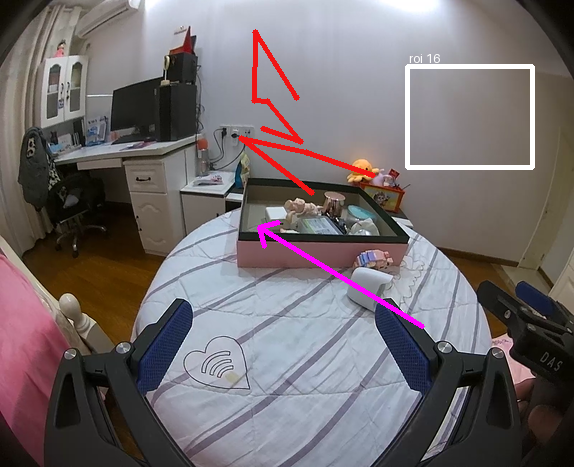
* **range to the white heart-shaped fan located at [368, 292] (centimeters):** 26.1
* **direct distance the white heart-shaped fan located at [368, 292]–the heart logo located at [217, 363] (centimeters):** 19.7
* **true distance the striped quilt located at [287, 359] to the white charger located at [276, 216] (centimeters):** 26.0
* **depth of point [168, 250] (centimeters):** 131.1
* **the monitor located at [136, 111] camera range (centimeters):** 116.4
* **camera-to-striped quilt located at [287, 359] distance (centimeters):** 19.9
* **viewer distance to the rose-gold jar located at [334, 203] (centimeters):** 43.5
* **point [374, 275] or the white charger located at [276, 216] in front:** point [374, 275]
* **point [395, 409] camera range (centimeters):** 14.6
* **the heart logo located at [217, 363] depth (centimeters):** 18.6
